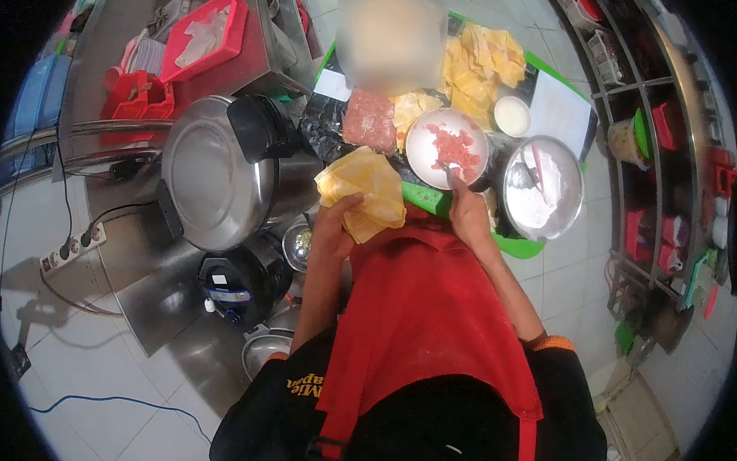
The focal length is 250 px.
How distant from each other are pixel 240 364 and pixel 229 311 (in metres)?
0.261

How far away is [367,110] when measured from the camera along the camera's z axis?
0.502 metres

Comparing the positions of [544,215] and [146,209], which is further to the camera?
[146,209]

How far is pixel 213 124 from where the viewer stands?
1.360 feet

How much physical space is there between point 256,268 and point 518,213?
71.9cm

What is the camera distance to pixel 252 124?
0.401 m

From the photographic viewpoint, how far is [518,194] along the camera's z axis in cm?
50.1

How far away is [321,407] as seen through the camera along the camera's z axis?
6.90 inches

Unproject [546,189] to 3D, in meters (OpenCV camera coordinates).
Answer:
(0.427, -0.104, 0.476)

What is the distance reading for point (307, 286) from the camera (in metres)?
0.385

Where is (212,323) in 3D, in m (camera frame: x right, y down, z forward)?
(-0.554, 0.325, 0.706)

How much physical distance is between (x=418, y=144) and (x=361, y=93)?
0.175 metres

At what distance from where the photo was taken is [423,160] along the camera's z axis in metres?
0.512

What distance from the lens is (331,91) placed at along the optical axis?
51.1cm

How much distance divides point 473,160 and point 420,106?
0.540 feet

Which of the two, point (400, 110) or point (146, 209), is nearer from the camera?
point (400, 110)

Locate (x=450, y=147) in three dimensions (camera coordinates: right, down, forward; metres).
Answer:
(0.175, -0.181, 0.495)

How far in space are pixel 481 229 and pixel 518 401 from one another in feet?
0.939

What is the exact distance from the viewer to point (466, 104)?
0.475 m

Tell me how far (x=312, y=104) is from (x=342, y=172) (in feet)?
0.834
